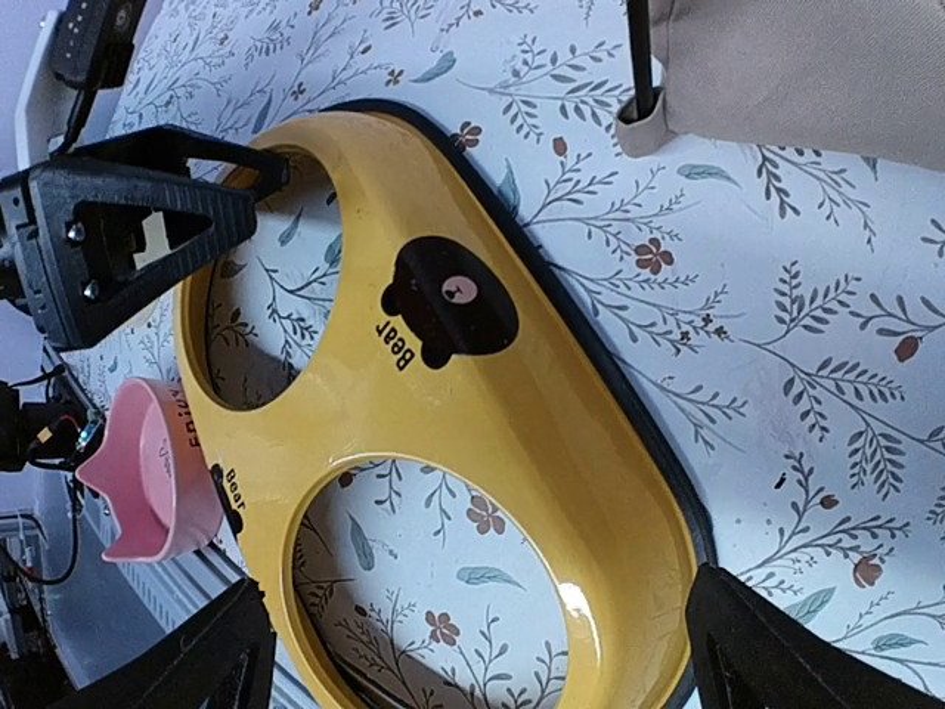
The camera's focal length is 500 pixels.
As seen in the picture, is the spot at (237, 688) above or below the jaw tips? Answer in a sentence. In the picture, the spot at (237, 688) is below the jaw tips.
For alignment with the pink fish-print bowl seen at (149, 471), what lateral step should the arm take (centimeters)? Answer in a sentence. The sideways correction needed to align the end effector with the pink fish-print bowl seen at (149, 471) is 25.1 cm left.
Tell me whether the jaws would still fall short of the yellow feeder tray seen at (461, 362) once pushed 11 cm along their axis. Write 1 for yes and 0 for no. 0
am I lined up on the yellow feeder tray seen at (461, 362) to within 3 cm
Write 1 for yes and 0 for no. 1
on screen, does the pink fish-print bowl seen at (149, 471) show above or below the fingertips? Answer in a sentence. In the image, the pink fish-print bowl seen at (149, 471) is above the fingertips.
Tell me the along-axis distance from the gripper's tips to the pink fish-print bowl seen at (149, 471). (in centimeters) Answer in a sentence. Looking down the gripper's axis, the fingertips are behind the pink fish-print bowl seen at (149, 471) by 19.3 cm.
